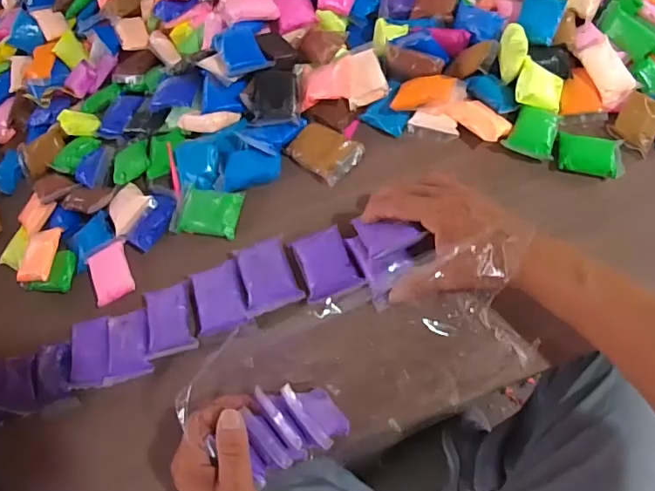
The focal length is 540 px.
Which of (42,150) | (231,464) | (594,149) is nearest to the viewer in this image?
(231,464)

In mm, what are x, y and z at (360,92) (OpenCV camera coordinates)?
(31, -158, 538)

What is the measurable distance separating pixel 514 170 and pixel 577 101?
0.366 ft

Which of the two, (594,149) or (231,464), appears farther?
(594,149)

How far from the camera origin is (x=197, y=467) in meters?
0.357

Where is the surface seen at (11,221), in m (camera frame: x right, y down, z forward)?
(-0.413, -0.038, 0.608)

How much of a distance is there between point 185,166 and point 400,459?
0.707 m

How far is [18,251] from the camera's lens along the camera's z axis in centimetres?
55.6

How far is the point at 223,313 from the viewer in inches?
18.33

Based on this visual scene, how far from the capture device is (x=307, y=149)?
0.534 meters

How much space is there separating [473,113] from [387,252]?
0.585 ft

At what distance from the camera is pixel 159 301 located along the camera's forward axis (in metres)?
0.482

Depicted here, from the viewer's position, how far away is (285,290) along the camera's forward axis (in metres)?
0.469

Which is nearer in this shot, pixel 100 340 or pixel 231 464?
pixel 231 464

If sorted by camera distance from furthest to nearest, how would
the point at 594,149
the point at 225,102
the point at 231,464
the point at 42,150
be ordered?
the point at 42,150
the point at 225,102
the point at 594,149
the point at 231,464

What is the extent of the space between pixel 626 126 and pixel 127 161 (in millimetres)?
528

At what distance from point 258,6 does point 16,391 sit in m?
0.484

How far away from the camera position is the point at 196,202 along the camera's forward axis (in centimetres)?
52.2

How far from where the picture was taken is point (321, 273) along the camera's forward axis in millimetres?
464

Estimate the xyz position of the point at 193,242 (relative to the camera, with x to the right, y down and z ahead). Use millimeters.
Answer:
(-134, -4, 525)

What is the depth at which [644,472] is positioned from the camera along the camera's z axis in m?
0.409

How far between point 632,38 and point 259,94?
16.24 inches
